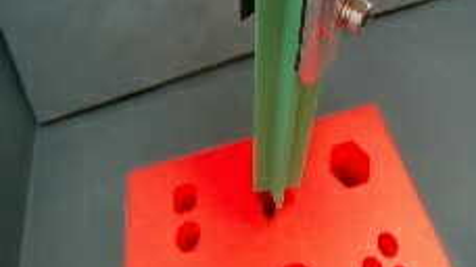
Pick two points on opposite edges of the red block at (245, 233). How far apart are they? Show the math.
Real size ≈ 23.5 cm
Opposite edges: (128, 233), (433, 233)
Size in the image = 433 − 128 = 305 px
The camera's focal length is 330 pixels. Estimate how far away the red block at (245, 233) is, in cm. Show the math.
Distance = focal length × real size / size in the image = 330 × 23.5 / 305 = 25.4 cm
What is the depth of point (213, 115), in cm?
37.4
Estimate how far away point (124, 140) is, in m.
0.358
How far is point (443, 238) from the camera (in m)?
0.296
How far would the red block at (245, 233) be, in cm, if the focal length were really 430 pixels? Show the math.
Distance = focal length × real size / size in the image = 430 × 23.5 / 305 = 33.1 cm
